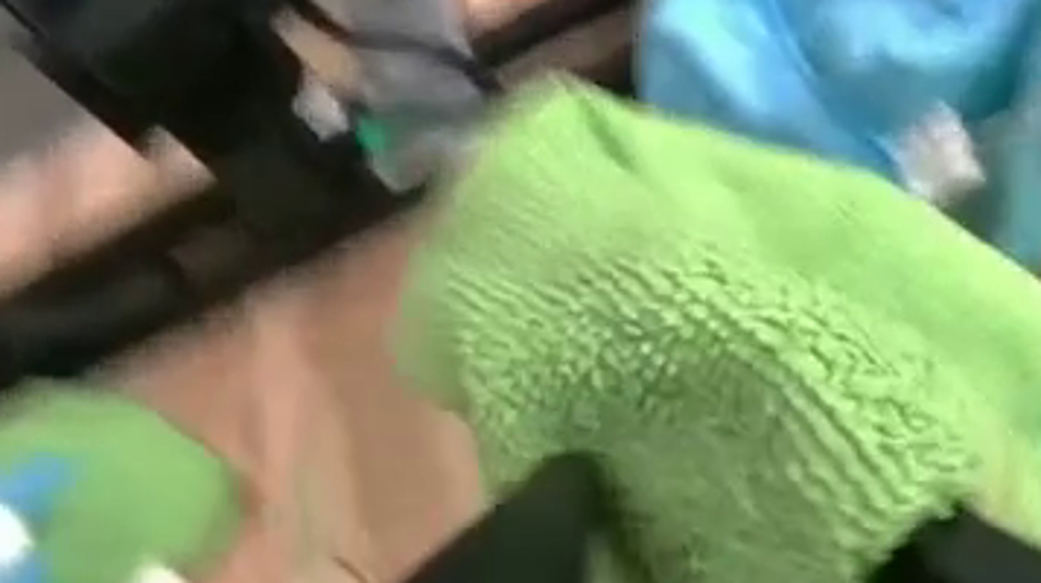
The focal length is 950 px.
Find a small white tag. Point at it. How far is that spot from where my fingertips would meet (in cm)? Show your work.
Where the fingertips would meet: at (721, 493), depth: about 10.9 cm
Small white tag: at (940, 167), depth: about 25.4 cm
Ahead = object depth - fingertip depth = 25.4 - 10.9 = 14.5 cm
Right of the fingertips: about 7.3 cm
Down from the fingertips: about -6.3 cm
Total distance = sqrt(ahead^2 + right^2 + down^2) = sqrt(14.5^2 + 7.3^2 + (-6.3)^2) = 17.4 cm
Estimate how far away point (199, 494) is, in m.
0.353
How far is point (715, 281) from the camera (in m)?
0.094
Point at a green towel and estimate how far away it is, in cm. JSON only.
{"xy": [701, 310], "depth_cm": 9.3}
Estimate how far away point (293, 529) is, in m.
0.337
